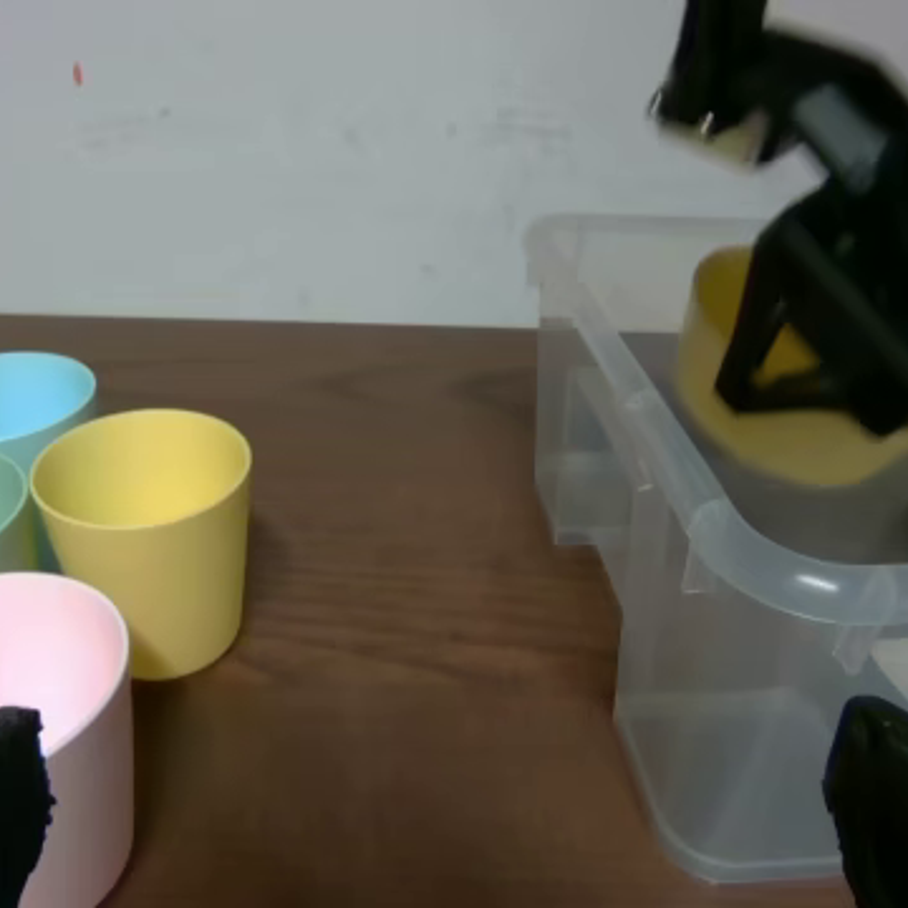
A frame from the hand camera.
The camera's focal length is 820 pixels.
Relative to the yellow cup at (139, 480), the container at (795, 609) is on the right in the image.
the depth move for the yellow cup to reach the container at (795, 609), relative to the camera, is closer
